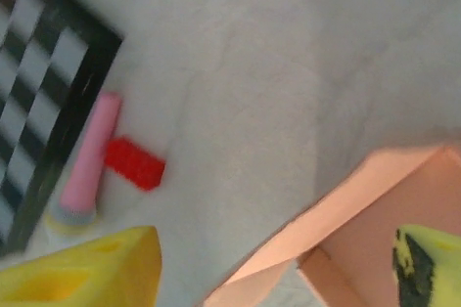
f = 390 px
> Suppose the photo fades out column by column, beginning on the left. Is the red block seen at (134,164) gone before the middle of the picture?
yes
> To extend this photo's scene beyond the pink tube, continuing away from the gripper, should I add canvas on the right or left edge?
left
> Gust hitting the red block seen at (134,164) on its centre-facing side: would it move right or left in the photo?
left
